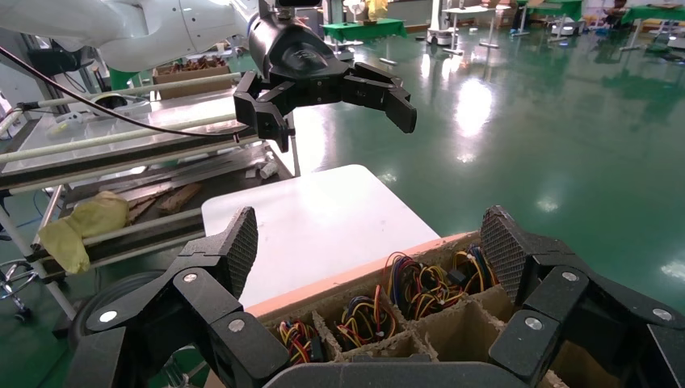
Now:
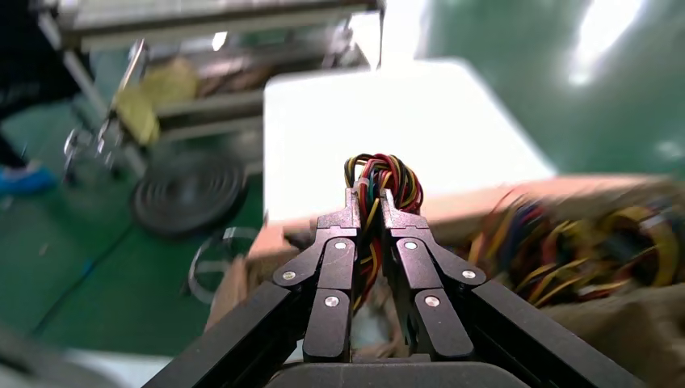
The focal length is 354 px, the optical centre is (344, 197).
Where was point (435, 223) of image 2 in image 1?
[352, 281]
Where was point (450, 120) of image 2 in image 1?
[360, 211]
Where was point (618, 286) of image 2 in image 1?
[459, 296]
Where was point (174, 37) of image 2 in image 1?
[107, 173]
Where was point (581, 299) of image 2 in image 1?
[442, 307]
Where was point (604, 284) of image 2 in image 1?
[452, 296]
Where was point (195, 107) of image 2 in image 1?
[127, 231]
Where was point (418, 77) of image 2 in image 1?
[329, 180]
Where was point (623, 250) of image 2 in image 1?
[459, 277]
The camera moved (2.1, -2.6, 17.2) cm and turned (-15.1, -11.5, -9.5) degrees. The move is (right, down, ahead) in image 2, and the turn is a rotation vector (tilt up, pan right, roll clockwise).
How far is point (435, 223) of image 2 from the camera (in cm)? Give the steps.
Same point in image 1: (352, 281)
Lens distortion: small
With the camera's turn undone = (352, 281) rotated by (15.1, 11.5, 9.5) degrees = (417, 193)
Shift in y = 193 − 223 = -30 px
Pixels from centre = 193 − 197 = -4 px
Depth = (focal length × move down − pixels from centre × move ahead) ÷ shift = (354 × (-2.6) − (-4) × 17.2) ÷ (-30) = (-920.4 − (-68.8)) ÷ (-30) = -851.6 ÷ (-30) = 28.4 cm
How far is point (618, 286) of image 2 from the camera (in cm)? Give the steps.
Same point in image 1: (459, 296)
Lens distortion: small
With the camera's turn undone = (459, 296) rotated by (15.1, 11.5, 9.5) degrees = (525, 229)
Shift in x = 525 − 618 = -93 px
Pixels from centre = 525 − 344 = 181 px
Depth = (focal length × move right − pixels from centre × move ahead) ÷ shift = (354 × 2.1 − 181 × 17.2) ÷ (-93) = (743.4 − 3113.2) ÷ (-93) = -2369.8 ÷ (-93) = 25.5 cm
